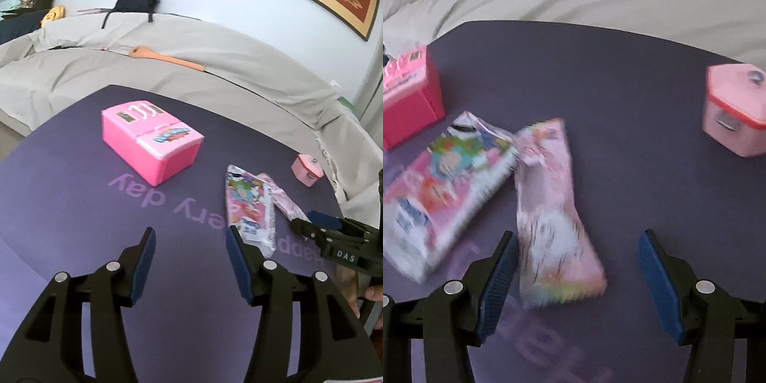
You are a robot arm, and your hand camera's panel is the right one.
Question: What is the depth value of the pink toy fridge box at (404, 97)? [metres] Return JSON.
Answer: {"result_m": 0.174}

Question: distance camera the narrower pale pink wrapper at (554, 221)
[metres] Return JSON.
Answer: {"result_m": 0.133}

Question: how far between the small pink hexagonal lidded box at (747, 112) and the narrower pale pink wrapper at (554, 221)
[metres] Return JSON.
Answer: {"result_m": 0.126}

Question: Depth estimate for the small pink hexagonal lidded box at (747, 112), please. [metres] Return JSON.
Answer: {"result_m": 0.124}

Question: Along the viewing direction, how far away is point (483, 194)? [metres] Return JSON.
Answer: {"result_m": 0.148}

